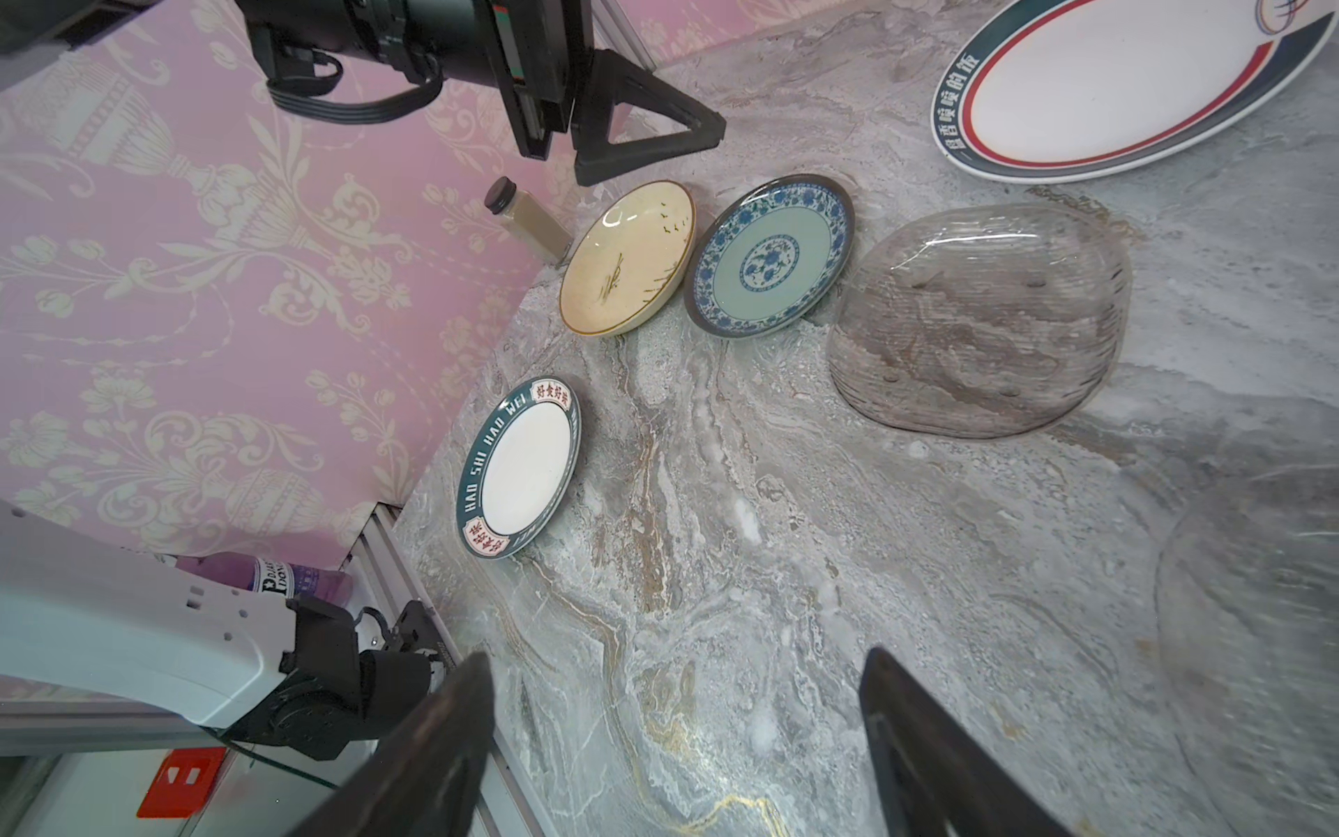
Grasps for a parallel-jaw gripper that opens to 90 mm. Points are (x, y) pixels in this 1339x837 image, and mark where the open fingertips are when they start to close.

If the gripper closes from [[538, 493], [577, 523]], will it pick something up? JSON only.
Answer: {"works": true}

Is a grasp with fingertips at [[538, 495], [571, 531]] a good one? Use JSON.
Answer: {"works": true}

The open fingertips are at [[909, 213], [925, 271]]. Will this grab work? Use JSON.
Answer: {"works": true}

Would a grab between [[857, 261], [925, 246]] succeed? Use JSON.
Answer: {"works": false, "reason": "slips"}

